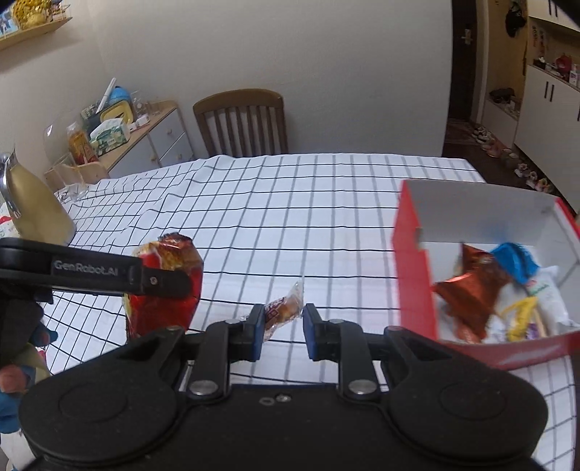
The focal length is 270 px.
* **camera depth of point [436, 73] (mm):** 841
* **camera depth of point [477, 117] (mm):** 2035
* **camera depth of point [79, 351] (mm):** 297
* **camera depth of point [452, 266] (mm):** 314
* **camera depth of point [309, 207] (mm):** 437
